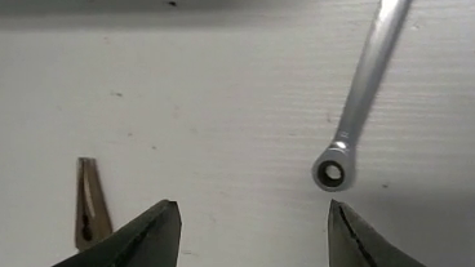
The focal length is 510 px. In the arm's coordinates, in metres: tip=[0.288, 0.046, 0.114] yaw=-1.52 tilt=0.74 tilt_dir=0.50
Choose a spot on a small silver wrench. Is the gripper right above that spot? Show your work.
Small silver wrench: at (334, 165)
Where the gripper would land: (338, 147)
Gap right in the picture ≈ -0.001 m
Gap up in the picture ≈ -0.009 m
Picture right, in the arm's axes = (cos(yaw), sin(yaw)) = (cos(-1.52), sin(-1.52)) = (0.051, -0.999)
Picture up, in the arm's axes = (-sin(yaw), cos(yaw)) = (0.999, 0.051)
Move = gap right × picture right + gap up × picture up = -0.001 × (0.051, -0.999) + (-0.009) × (0.999, 0.051) = (-0.009, 0.001) m
New position = tip + move = (0.288, 0.046) + (-0.009, 0.001) = (0.279, 0.047) m
Distance to move = √((-0.009)² + 0.001²) = 0.009 m
Lined up (within 0.02 m)? 0.009 < 0.02, so yes
